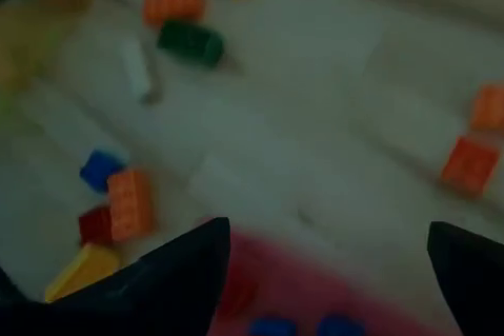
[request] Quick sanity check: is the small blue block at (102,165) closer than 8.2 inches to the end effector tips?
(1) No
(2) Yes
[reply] (1) No
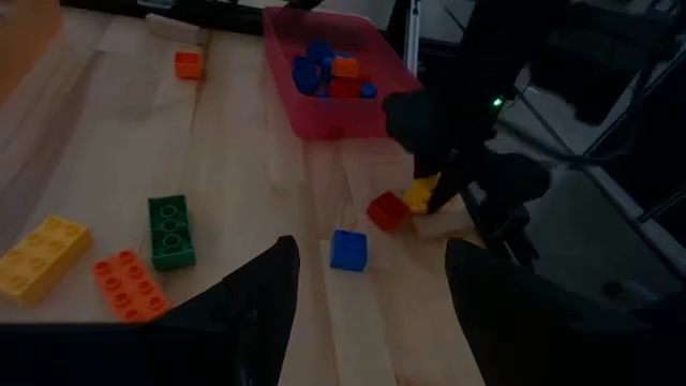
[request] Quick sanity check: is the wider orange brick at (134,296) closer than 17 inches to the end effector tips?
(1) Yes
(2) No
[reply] (1) Yes
